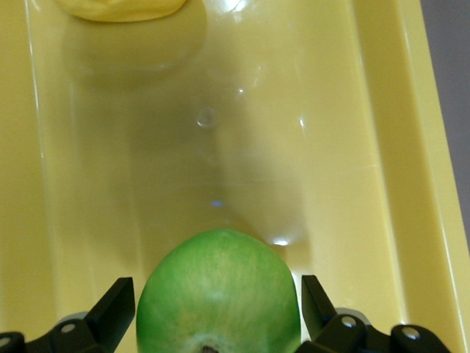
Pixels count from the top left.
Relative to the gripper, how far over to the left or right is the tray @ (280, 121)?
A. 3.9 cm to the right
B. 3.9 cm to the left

A. 3.9 cm to the right

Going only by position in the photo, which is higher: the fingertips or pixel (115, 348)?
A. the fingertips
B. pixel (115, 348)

A. the fingertips

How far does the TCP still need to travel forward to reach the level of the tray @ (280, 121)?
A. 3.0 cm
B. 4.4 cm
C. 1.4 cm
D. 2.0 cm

A. 3.0 cm

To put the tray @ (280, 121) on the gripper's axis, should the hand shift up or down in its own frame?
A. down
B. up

B. up

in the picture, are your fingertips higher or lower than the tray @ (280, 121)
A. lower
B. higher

A. lower

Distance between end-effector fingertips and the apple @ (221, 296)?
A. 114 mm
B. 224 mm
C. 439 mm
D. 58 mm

D. 58 mm

